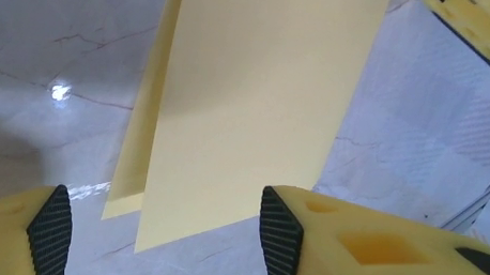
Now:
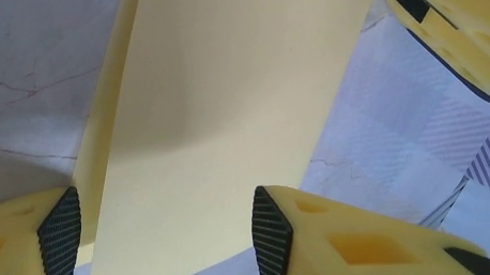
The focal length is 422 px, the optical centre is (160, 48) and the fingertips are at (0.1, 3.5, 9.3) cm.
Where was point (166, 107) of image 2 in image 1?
[208, 70]
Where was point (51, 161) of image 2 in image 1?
[113, 109]
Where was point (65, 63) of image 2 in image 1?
[128, 21]
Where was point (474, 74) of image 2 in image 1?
out of view
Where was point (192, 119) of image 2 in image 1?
[227, 84]
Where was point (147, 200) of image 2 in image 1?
[189, 157]
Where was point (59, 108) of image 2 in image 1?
[121, 61]
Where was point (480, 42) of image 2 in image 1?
out of view
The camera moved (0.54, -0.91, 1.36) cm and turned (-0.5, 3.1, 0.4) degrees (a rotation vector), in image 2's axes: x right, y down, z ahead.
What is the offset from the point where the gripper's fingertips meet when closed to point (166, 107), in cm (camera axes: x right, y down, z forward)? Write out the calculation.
Match in image 1: (208, 70)
Lens distortion: small
Corrected for the turn = (208, 70) rotated by (0.5, -3.1, -0.4) degrees = (185, 66)
Parallax in y = 66 − 107 = -41 px
Pixels from centre = 66 − 48 = 18 px
Depth = (focal length × move down − pixels from centre × move ahead) ÷ parallax = (422 × (-0.91) − 18 × 1.36) ÷ (-41) = (-384.02 − 24.48) ÷ (-41) = -408.5 ÷ (-41) = 10.0 cm
Right of the camera = (x − centre x) × depth ÷ focal length = (166 − 160) × 10.0 ÷ 422 = 0.1 cm
Down from the camera = (y − centre y) × depth ÷ focal length = (107 − 48) × 10.0 ÷ 422 = 1.4 cm
Offset = (right, down, depth) − fingertips = (0.1, 1.4, 10.0) − (0.1, 3.5, 9.3) = (0.0, -2.1, 0.7) cm
If I closed now, would that point be between the fingertips? no
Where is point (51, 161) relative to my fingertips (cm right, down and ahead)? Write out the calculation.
Match in image 1: (113, 109)
Lens distortion: small
Corrected for the turn = (113, 109) rotated by (0.5, -3.1, -0.4) degrees = (90, 106)
Parallax in y = 106 − 161 = -55 px
Pixels from centre = 106 − 48 = 58 px
Depth = (focal length × move down − pixels from centre × move ahead) ÷ parallax = (422 × (-0.91) − 58 × 1.36) ÷ (-55) = (-384.02 − 78.88) ÷ (-55) = -462.9 ÷ (-55) = 8.4 cm
Right of the camera = (x − centre x) × depth ÷ focal length = (51 − 160) × 8.4 ÷ 422 = -2.2 cm
Down from the camera = (y − centre y) × depth ÷ focal length = (161 − 48) × 8.4 ÷ 422 = 2.2 cm
Offset = (right, down, depth) − fingertips = (-2.2, 2.2, 8.4) − (0.1, 3.5, 9.3) = (-2.3, -1.3, -0.9) cm
If I closed now, would that point be between the fingertips? maybe
